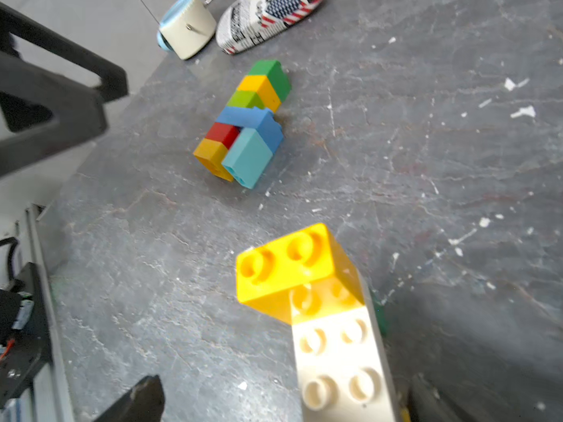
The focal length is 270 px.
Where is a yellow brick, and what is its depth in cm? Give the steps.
Pixel: (256, 83)
Edge pixels: (243, 79), (279, 100)
Size in pixels = sqrt((279 - 243)^2 + (100 - 79)^2) = 42 px
Actual size ≈ 4.0 cm
Depth = focal length * actual size / size in pixels = 270 * 4.0 / 42 = 25.7 cm
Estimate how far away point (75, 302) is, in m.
0.303
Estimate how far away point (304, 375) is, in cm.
9.3
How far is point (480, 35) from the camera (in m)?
0.199
